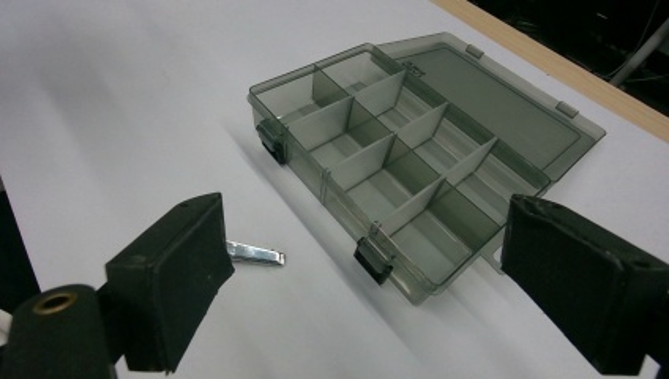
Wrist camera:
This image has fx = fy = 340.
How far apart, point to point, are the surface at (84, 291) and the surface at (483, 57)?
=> 42.0cm or so.
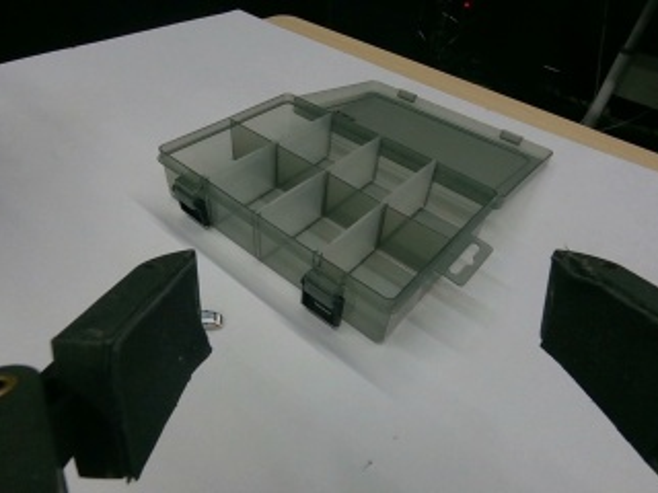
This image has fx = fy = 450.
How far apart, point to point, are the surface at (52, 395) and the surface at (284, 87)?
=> 45.8cm or so.
